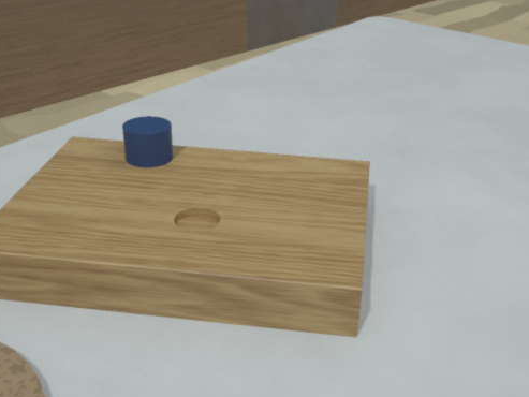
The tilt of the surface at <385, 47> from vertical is 90°.
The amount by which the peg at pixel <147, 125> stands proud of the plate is 1.6cm.
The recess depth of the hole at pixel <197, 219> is 0.3cm.
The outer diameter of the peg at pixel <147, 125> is 2.1cm.
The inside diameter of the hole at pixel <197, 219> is 1.8cm.
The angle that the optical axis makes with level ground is 28°.
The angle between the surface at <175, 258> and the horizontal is 0°.
